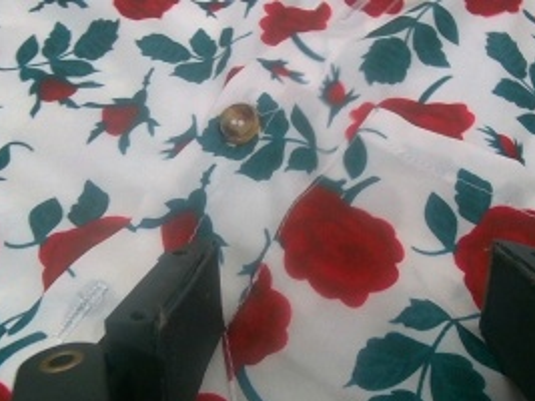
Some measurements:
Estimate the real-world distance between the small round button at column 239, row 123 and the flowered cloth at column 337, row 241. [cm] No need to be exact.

5

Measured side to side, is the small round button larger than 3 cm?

No

